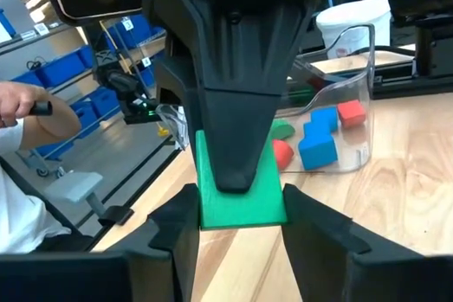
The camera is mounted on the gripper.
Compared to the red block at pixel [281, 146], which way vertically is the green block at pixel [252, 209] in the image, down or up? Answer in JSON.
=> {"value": "down"}
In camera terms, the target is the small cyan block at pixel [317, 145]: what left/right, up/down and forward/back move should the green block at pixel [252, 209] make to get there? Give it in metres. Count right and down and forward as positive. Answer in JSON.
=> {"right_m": 0.095, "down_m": -0.023, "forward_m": 0.208}
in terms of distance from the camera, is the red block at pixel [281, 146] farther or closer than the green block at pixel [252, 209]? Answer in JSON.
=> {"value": "farther"}
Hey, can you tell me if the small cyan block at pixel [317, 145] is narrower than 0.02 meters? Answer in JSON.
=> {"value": false}
